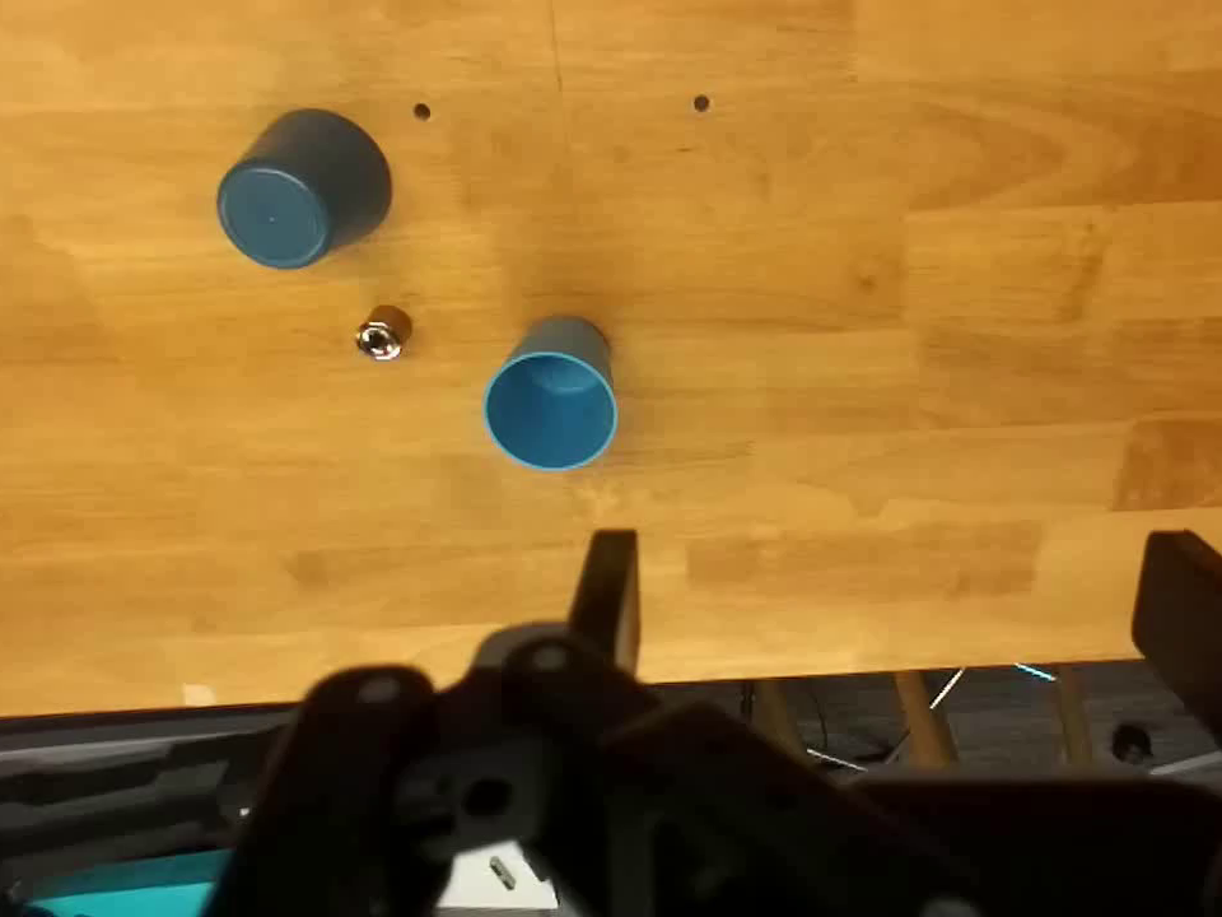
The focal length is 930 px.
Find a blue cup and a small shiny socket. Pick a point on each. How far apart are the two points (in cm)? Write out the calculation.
Blue cup: pixel (547, 403), depth ≈ 60.4 cm
Small shiny socket: pixel (383, 333), depth ≈ 56.8 cm
Difference across the image ≈ 10.1 cm
Depth difference = 60.4 − 56.8 = 3.6 cm
Straight-line distance = √(difference across the image² + depth difference²) = √(10.1² + 3.6²) = 10.7 cm
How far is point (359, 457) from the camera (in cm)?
64.6
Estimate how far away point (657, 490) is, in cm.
66.9
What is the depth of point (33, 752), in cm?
118.5
